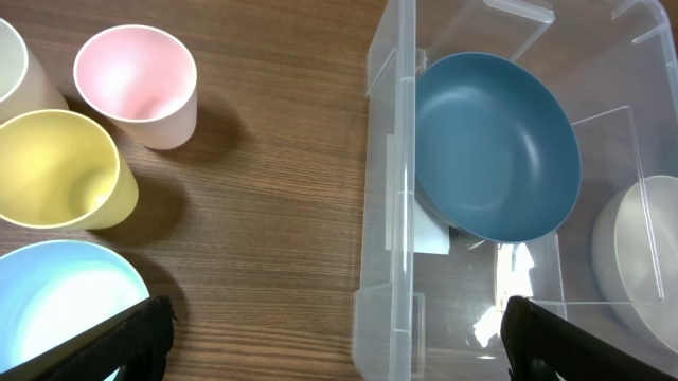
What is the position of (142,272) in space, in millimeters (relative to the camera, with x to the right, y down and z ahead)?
(-163, 67, 281)

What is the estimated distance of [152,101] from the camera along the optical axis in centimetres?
31.4

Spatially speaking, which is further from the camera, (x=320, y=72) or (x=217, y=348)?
(x=320, y=72)

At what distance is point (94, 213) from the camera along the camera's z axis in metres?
0.211

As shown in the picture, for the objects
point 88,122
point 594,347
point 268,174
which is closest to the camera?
point 594,347

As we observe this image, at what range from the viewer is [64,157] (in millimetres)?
254

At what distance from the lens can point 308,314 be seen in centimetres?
30.7

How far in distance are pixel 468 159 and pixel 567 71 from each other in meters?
0.167

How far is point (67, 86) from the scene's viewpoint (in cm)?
30.1

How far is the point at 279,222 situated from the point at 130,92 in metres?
0.170

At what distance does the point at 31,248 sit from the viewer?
22.4 cm

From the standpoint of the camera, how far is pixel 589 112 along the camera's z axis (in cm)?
37.3

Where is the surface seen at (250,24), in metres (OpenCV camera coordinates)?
(-0.094, -0.177, 0.362)

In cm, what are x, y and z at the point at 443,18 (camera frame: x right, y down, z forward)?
(10.5, -17.7, 34.8)

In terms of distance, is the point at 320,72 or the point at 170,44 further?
the point at 320,72

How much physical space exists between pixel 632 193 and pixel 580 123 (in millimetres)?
96

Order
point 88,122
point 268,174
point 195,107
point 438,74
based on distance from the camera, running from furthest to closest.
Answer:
point 438,74 → point 268,174 → point 195,107 → point 88,122

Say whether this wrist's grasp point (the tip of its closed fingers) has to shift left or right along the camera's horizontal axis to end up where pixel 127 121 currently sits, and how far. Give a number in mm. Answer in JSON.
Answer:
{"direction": "left", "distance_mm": 140}

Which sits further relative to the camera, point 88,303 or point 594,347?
point 88,303

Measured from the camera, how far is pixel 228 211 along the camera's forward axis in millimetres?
311

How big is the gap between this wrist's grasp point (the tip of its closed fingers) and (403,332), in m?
0.118

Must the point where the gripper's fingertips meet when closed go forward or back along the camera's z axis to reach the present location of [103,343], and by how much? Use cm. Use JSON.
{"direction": "back", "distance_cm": 2.7}

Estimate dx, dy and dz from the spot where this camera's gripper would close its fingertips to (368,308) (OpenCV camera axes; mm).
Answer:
(25, 64, 192)

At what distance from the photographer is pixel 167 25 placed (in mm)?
338

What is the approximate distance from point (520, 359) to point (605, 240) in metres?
0.341

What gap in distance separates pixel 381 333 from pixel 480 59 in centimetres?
29.4

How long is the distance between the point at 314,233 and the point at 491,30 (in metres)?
0.279
